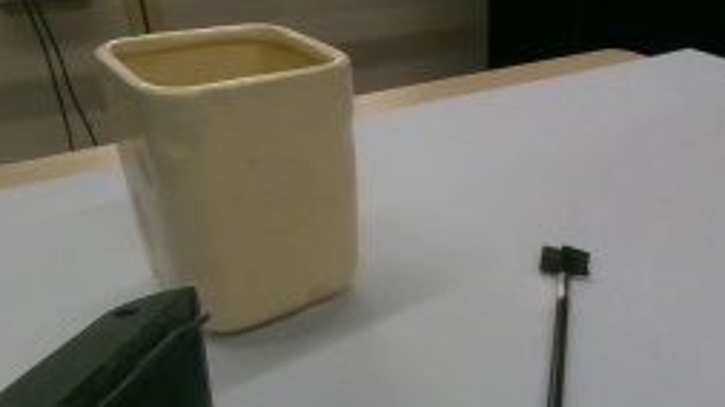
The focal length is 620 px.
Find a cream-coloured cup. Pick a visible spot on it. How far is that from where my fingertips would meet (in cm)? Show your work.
Where the fingertips would meet: at (489, 310), depth ≈ 11.4 cm
Cream-coloured cup: at (227, 96), depth ≈ 21.1 cm
Ahead = object depth - fingertip depth = 21.1 - 11.4 = 9.7 cm
Right of the fingertips ≈ -8.1 cm
Down from the fingertips ≈ -6.6 cm
Straight-line distance = √(ahead² + right² + down²) = √(9.7² + (-8.1)² + (-6.6)²) = 14.3 cm
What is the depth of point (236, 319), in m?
0.261
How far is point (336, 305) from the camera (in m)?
0.292
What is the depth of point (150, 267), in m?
0.311
